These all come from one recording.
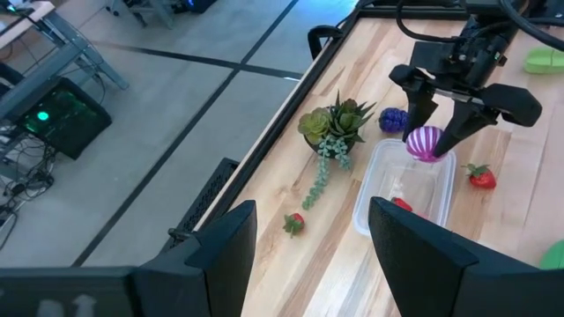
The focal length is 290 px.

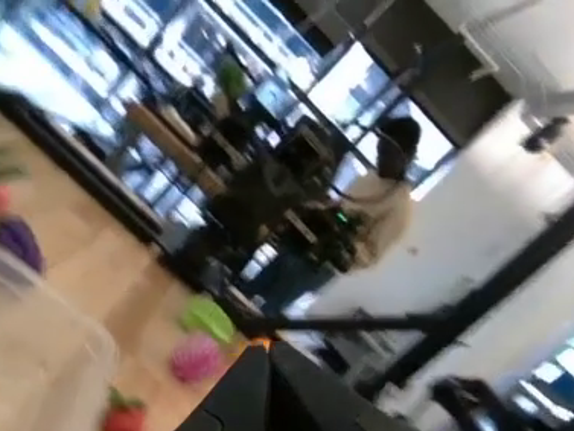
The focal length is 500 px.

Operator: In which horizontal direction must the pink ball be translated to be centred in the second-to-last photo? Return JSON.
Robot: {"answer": "left"}
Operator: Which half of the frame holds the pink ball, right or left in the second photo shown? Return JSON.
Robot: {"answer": "left"}
